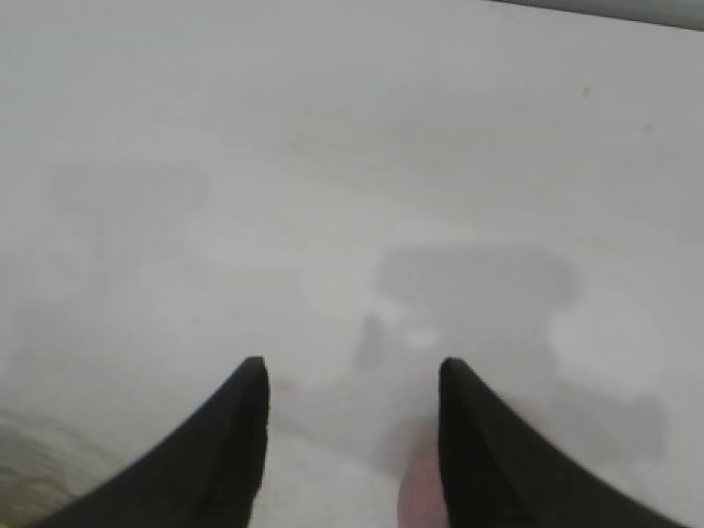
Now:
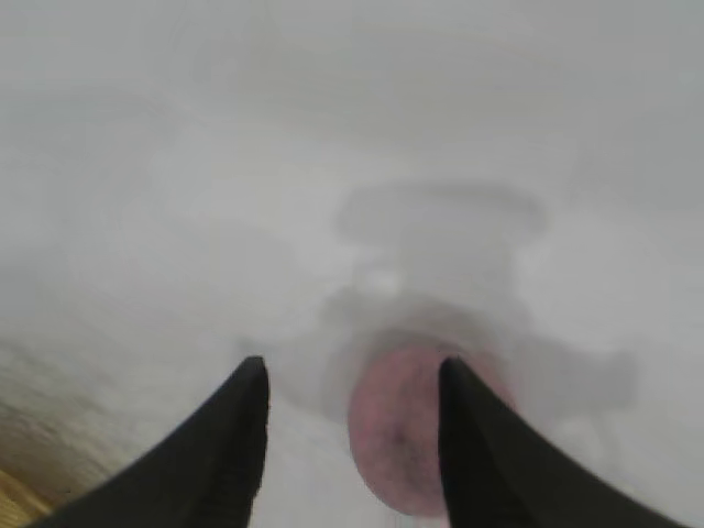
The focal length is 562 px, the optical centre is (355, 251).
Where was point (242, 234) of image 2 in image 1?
[292, 329]
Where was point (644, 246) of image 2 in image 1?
[679, 341]
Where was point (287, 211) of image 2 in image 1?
[334, 307]
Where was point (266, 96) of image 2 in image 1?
[315, 202]
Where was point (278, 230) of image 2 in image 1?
[326, 325]
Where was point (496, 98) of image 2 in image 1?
[527, 202]
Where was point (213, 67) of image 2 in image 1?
[268, 178]
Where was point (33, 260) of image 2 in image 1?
[100, 354]
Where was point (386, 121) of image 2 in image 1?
[425, 224]
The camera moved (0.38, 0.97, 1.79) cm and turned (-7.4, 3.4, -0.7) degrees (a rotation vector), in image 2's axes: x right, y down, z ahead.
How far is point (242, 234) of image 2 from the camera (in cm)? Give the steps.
Same point in image 1: (292, 329)
Lens distortion: small
Corrected for the turn = (292, 329) rotated by (7.4, -3.4, 0.7) degrees = (258, 255)
Parallax in y = 255 − 234 = 21 px
Pixels from centre = 255 − 251 = 4 px
Depth = (focal length × move down − pixels from centre × move ahead) / parallax = (562 × 0.97 − 4 × 1.79) / 21 = (545.14 − 7.16) / 21 = 537.98 / 21 = 25.6 cm
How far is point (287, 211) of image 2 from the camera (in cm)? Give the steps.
Same point in image 1: (334, 307)
Lens distortion: small
Corrected for the turn = (334, 307) rotated by (7.4, -3.4, 0.7) degrees = (300, 234)
Parallax in y = 234 − 211 = 23 px
Pixels from centre = 234 − 251 = -17 px
Depth = (focal length × move down − pixels from centre × move ahead) / parallax = (562 × 0.97 − (-17) × 1.79) / 23 = (545.14 − (-30.43)) / 23 = 575.57 / 23 = 25.0 cm
